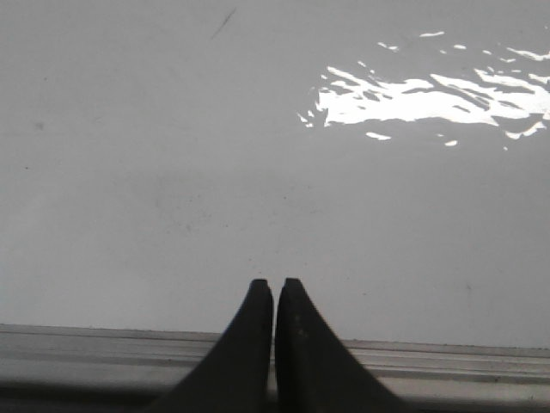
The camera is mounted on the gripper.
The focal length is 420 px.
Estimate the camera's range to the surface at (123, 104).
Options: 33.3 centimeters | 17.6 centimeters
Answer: 17.6 centimeters
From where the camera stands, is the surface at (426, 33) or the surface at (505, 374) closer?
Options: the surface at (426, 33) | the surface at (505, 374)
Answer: the surface at (505, 374)
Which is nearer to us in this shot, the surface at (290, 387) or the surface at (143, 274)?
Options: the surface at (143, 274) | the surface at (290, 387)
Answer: the surface at (290, 387)
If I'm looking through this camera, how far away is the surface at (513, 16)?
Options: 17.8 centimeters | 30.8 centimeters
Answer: 17.8 centimeters
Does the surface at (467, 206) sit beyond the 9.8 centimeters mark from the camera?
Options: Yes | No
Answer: Yes
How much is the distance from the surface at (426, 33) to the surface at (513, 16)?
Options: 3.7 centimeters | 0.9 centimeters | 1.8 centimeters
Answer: 3.7 centimeters
